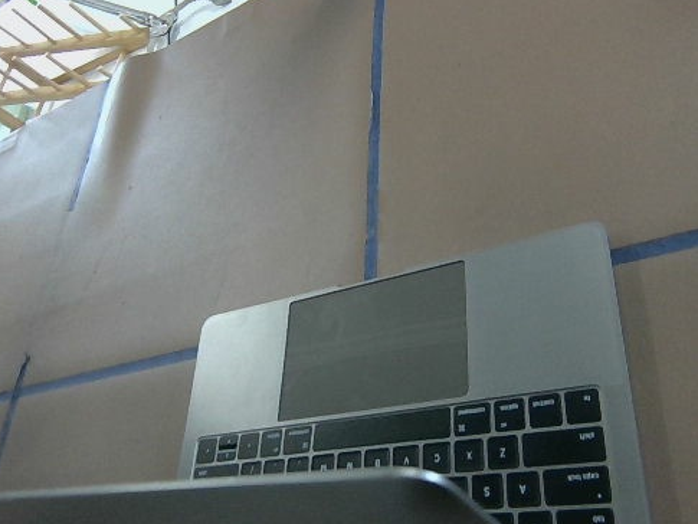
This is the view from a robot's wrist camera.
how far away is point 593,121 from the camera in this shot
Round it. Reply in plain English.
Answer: Looks like 0.40 meters.
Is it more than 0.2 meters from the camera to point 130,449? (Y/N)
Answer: Y
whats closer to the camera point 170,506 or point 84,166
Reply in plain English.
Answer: Point 170,506 is closer to the camera.
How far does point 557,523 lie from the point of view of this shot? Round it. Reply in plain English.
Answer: 0.31 meters, roughly.
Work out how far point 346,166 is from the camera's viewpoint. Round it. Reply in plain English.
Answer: Roughly 0.51 meters.
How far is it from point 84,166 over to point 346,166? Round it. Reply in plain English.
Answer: Roughly 0.38 meters.
